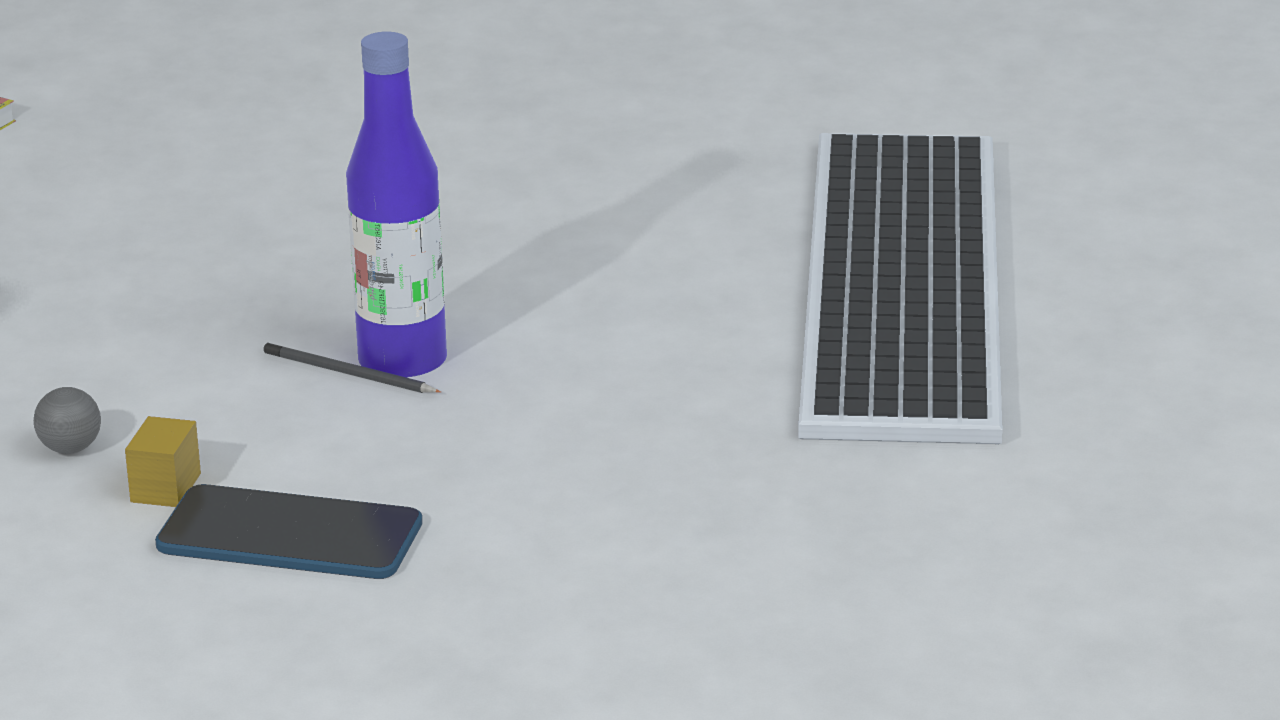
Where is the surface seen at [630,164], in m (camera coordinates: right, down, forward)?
(-0.007, -0.147, 2.513)

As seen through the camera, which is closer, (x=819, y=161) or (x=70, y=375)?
(x=70, y=375)

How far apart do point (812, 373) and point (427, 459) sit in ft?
0.860

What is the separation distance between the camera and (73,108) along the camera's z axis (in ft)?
8.584

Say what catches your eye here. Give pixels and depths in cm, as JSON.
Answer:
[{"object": "pen", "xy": [348, 368], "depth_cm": 223.5}, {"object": "bottle", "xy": [394, 222], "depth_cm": 217.8}]

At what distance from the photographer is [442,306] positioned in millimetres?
2234

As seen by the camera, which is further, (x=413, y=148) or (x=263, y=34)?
(x=263, y=34)

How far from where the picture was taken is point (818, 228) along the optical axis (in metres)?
2.385

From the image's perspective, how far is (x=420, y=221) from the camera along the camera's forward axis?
2.185 m

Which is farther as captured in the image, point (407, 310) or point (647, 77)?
point (647, 77)

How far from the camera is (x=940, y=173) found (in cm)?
245.3

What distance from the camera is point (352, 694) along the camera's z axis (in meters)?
1.914

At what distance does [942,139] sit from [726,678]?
2.295 feet

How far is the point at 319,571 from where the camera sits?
2025mm

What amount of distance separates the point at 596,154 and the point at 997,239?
0.325 m

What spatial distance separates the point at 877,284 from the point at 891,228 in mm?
86

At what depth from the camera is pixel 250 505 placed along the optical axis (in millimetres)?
2080

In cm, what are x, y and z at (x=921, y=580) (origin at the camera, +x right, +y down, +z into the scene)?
(16.9, 13.2, 200.9)
